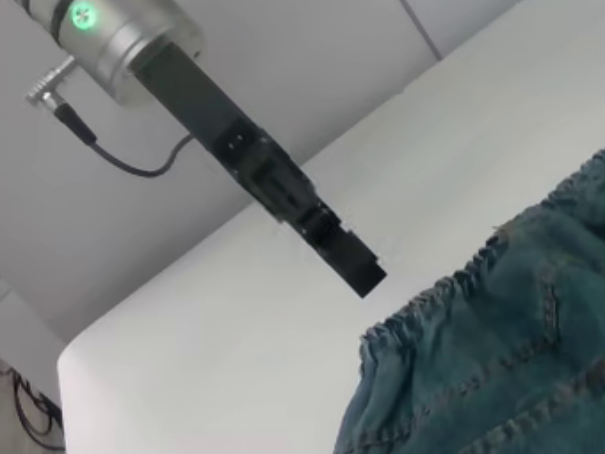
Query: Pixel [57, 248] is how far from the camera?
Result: Estimated at 93 centimetres.
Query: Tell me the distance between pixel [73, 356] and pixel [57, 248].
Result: Approximately 10 centimetres.
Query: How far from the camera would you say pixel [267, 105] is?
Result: 94 centimetres from the camera.
